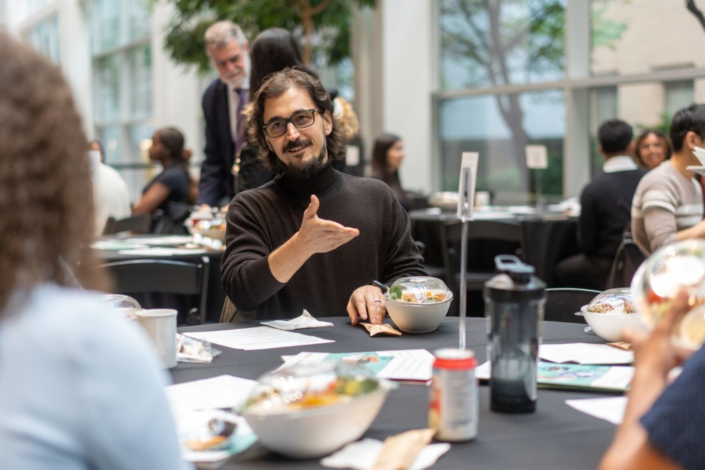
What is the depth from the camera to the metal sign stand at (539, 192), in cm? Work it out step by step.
Edge pixels: (538, 169), (540, 211)
Actual size parallel to the image plane ≈ 37.5 cm
Apparent size = √((540 - 538)² + (211 - 169)²) = 42 px
Focal length ≈ 790 px
Depth = focal length × actual size / apparent size = 790 × 37.5 / 42 = 705.4 cm
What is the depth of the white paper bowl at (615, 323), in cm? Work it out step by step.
Edge pixels: (584, 318), (643, 327)
Actual size parallel to the image plane ≈ 12.3 cm
Apparent size = √((643 - 584)² + (327 - 318)²) = 60 px
Depth = focal length × actual size / apparent size = 790 × 12.3 / 60 = 161.9 cm
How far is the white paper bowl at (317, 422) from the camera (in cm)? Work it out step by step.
Edge pixels: (245, 419), (392, 386)
Actual size parallel to the image plane ≈ 18.9 cm
Apparent size = √((392 - 245)² + (419 - 386)²) = 151 px
Depth = focal length × actual size / apparent size = 790 × 18.9 / 151 = 98.9 cm
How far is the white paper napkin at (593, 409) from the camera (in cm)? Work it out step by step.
Edge pixels: (565, 402), (627, 399)
Actual size parallel to the image plane ≈ 9.6 cm
Apparent size = √((627 - 565)² + (402 - 399)²) = 62 px
Depth = focal length × actual size / apparent size = 790 × 9.6 / 62 = 122.3 cm
